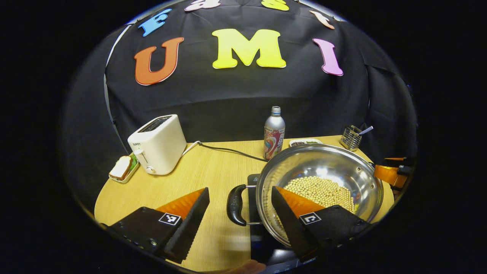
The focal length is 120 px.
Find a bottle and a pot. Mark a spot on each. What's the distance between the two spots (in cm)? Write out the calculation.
Bottle: at (274, 126), depth ≈ 31.3 cm
Pot: at (325, 161), depth ≈ 23.0 cm
Offset in the image plane ≈ 14.3 cm
Depth offset = 31.3 − 23.0 = 8.3 cm
Distance = √(offset in the image plane² + depth offset²) = √(14.3² + 8.3²) = 16.5 cm
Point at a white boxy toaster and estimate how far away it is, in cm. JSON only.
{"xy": [158, 141], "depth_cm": 28.0}
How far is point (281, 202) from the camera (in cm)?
10.7
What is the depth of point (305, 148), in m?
0.233
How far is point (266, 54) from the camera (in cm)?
43.5
